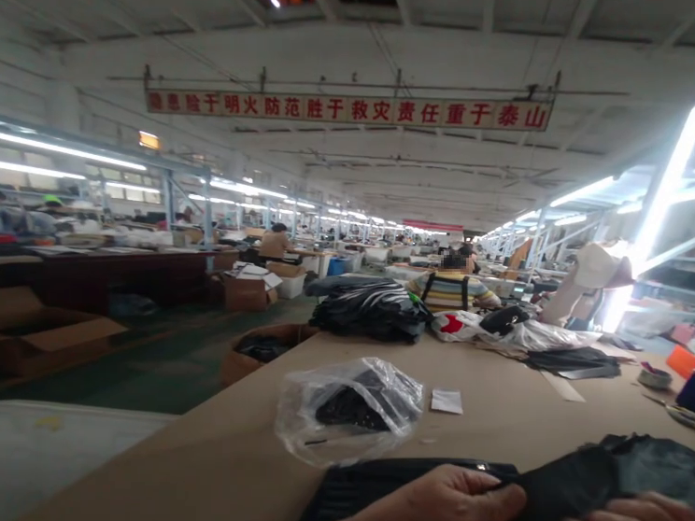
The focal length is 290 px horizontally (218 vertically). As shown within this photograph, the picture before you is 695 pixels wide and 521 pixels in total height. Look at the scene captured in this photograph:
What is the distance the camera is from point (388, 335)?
3.318ft

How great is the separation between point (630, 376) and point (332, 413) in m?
1.009

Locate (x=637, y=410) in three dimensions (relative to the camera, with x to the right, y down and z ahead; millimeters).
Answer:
(759, 527, 579)

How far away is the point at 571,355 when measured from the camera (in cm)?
91.4

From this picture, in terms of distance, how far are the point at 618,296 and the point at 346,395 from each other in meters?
1.216

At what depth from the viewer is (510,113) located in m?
5.749

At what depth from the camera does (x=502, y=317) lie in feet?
3.400

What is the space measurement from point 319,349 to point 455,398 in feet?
1.522

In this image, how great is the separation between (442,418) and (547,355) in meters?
0.614

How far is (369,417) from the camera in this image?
0.572m

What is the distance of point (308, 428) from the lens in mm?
523

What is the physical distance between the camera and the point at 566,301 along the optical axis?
1137 mm

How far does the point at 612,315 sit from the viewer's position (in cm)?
106.2

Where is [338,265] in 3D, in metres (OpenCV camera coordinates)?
(-0.193, 0.212, 7.692)

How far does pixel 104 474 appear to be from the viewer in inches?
21.43

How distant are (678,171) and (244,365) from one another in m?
1.949

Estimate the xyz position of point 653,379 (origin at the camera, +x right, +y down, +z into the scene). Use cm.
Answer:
(96.7, 50.1, 70.3)
